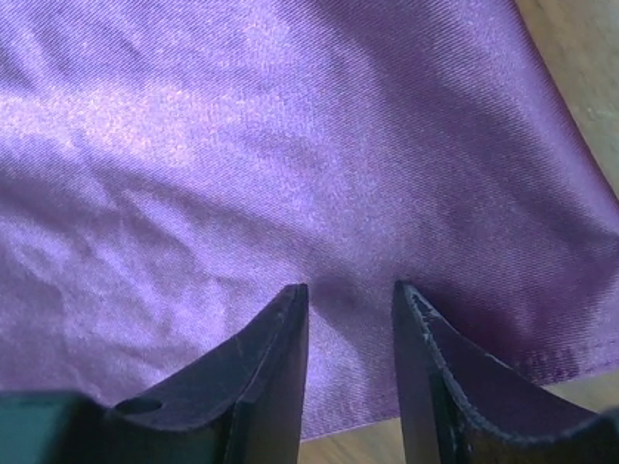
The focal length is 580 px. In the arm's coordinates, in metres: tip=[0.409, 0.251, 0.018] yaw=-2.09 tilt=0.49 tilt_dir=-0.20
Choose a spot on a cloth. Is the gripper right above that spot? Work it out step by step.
Cloth: at (176, 89)
Spot straight below the gripper: (355, 277)
Offset right in the picture ≈ -0.046 m
Offset up in the picture ≈ 0.050 m
Picture right, in the arm's axes = (cos(yaw), sin(yaw)) = (cos(-2.09), sin(-2.09)) = (-0.496, -0.868)
Picture up, in the arm's axes = (-sin(yaw), cos(yaw)) = (0.868, -0.496)
Move = offset right · picture right + offset up · picture up = -0.046 · (-0.496, -0.868) + 0.050 · (0.868, -0.496) = (0.066, 0.015) m
New position = tip + move = (0.409, 0.251) + (0.066, 0.015) = (0.475, 0.266) m
Distance to move = √(0.066² + 0.015²) = 0.068 m
Lined up (within 0.02 m)? 0.068 ≥ 0.02, so no
